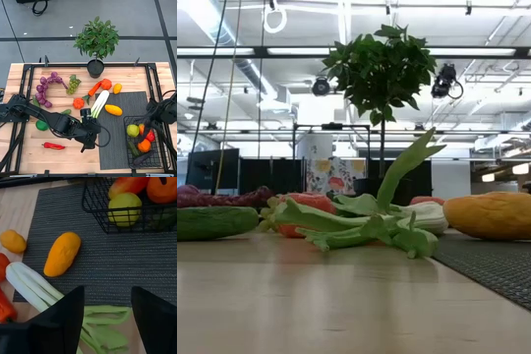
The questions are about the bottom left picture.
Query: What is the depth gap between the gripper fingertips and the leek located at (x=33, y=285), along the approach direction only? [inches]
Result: 8.7
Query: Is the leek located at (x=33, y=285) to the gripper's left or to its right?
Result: left
